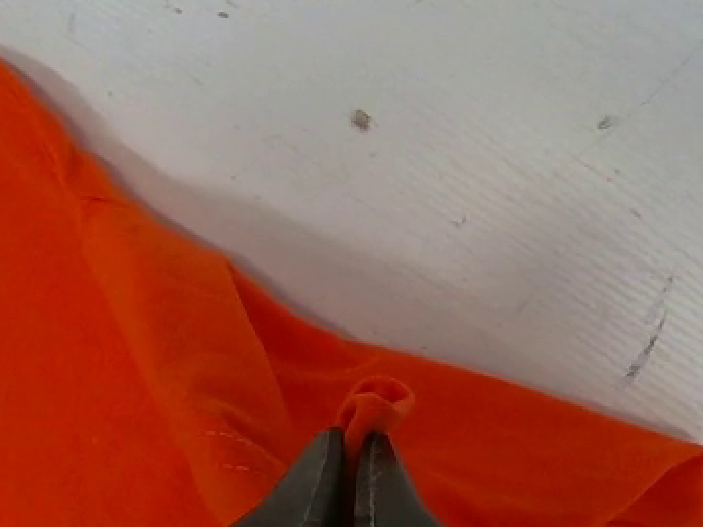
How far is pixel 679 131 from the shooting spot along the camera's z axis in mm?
235

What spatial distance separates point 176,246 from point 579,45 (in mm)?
139

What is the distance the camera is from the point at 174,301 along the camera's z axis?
260mm

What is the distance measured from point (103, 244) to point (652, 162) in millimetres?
173

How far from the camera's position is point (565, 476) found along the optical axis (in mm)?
244

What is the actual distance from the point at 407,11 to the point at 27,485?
0.204 m

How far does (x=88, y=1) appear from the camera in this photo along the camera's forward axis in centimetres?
27.5

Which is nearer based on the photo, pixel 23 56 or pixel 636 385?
pixel 636 385

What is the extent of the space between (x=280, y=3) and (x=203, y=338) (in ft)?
0.353

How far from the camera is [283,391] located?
26.0cm

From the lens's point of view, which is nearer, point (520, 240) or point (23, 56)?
point (520, 240)

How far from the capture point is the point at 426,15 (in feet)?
0.824

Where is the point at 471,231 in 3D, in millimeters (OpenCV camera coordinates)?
(37, -9, 248)

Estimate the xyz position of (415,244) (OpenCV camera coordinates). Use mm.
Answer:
(20, -6, 252)

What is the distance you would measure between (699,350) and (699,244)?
32 mm

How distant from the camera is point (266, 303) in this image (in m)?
0.260

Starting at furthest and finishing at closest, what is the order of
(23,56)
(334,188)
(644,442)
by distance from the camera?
(23,56) → (334,188) → (644,442)

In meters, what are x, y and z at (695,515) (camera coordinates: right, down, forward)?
(0.104, 0.076, 0.230)

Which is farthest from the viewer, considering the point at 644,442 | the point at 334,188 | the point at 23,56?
the point at 23,56

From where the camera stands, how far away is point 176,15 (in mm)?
268

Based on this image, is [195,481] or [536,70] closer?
[536,70]

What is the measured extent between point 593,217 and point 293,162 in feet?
0.311

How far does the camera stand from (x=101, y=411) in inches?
10.71
